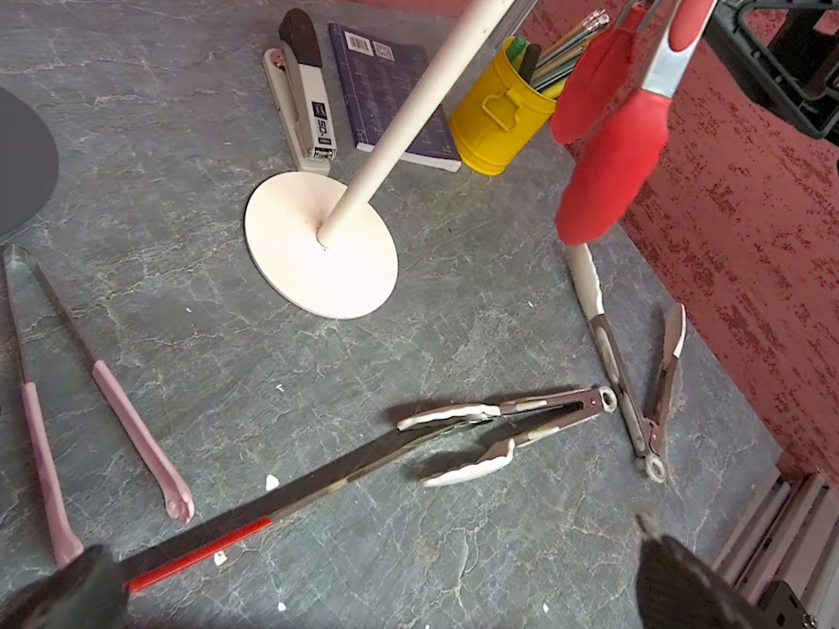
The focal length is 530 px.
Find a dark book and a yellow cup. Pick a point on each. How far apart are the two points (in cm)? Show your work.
Dark book: at (379, 66), depth ~ 62.9 cm
Yellow cup: at (504, 111), depth ~ 57.2 cm
Offset across the image ~ 15.1 cm
Depth offset = 62.9 - 57.2 = 5.7 cm
Total distance = sqrt(offset across the image**2 + depth offset**2) = sqrt(15.1**2 + 5.7**2) = 16.1 cm
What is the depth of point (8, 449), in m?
0.275
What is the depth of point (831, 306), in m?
0.617
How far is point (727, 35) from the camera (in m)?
0.262
